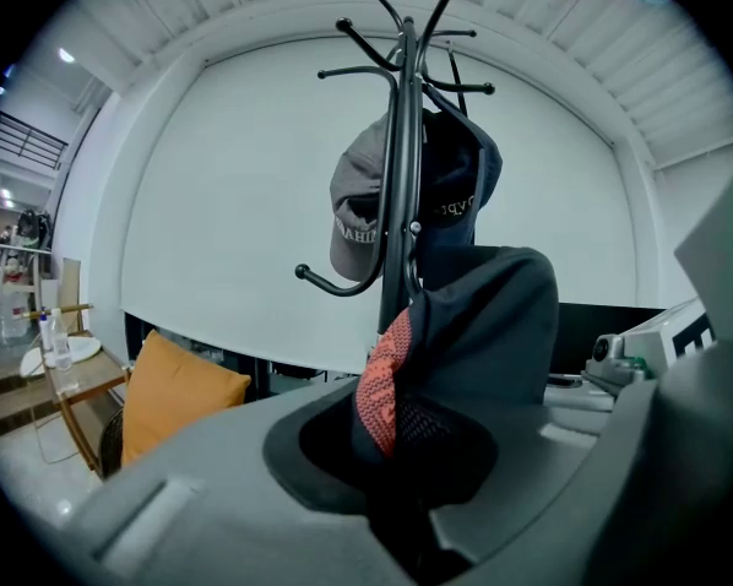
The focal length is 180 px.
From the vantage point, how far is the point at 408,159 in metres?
0.17

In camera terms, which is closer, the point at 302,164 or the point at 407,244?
the point at 407,244

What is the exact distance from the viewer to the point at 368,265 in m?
0.28

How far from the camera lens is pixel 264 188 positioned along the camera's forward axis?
555 millimetres

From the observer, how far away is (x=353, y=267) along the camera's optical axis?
0.30 meters

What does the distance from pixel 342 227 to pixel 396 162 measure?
0.349ft

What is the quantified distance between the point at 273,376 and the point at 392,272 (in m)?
1.13

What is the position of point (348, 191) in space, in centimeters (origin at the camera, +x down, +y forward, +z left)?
(-12.9, 21.8, 2.3)

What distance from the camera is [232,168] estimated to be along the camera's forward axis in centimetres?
55.4

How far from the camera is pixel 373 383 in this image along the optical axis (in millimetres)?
77

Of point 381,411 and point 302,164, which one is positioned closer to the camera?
point 381,411

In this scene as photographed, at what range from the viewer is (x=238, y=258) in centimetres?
55.8

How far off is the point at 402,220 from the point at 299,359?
55.2 cm

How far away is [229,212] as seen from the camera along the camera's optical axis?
0.56m

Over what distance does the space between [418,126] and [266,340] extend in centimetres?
66.1

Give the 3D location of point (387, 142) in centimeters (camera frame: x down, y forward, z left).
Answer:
(-18.9, 19.3, -2.6)

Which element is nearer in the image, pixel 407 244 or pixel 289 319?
pixel 407 244
